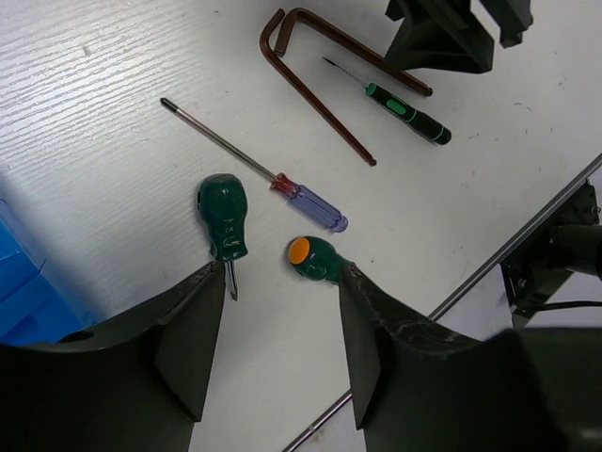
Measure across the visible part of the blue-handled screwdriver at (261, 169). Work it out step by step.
Physical size: about 17.1 cm
Edges: (162, 98), (344, 229)
Size in pixels = sqrt((344 - 162)^2 + (229 - 98)^2) = 224 px
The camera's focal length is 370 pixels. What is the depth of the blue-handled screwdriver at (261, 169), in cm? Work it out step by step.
Depth = focal length * physical size / size in pixels = 370 * 17.1 / 224 = 28.2 cm
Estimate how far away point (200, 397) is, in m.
0.113
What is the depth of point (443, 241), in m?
0.393
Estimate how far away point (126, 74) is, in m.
0.236
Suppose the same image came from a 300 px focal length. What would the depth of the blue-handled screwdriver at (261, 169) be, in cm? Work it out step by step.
Depth = focal length * physical size / size in pixels = 300 * 17.1 / 224 = 22.9 cm
